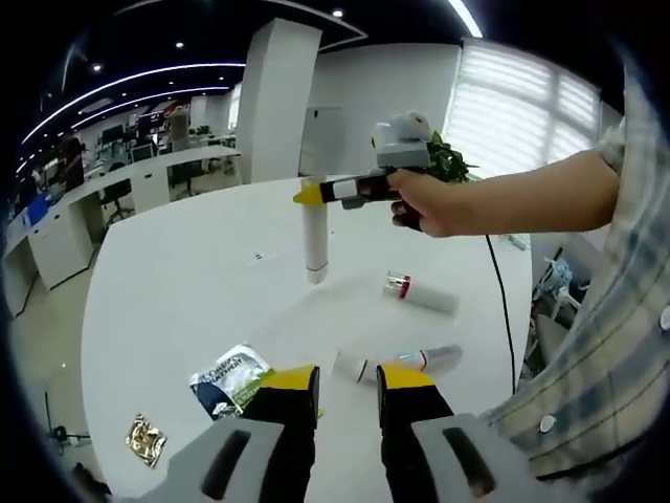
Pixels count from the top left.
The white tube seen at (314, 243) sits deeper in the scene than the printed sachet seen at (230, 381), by 11.3 cm.
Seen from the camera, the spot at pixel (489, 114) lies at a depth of 146.0 cm.
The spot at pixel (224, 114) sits 377.0 cm from the camera.
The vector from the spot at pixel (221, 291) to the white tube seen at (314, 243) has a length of 20.2 cm.
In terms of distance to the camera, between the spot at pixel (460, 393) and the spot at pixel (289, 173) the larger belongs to the spot at pixel (289, 173).
